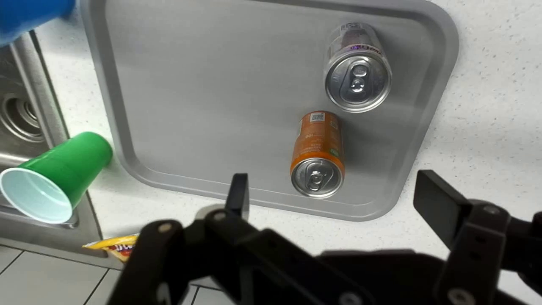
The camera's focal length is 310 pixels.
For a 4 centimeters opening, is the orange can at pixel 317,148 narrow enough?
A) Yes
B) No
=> B)
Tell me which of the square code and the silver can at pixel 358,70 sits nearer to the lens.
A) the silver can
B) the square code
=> A)
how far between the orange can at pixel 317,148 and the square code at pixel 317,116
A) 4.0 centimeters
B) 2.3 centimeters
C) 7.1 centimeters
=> C)
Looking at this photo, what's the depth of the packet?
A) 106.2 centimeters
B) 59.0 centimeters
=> B)
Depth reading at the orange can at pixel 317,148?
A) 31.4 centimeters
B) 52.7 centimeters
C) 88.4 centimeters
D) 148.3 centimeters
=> A)
